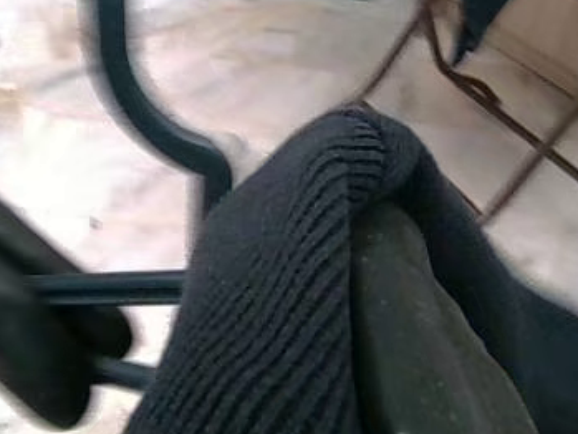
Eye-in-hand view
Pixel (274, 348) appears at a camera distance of 2 inches.
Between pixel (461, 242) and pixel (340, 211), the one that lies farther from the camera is pixel (461, 242).
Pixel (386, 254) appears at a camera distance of 3 inches.
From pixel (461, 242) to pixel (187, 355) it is 2 inches.
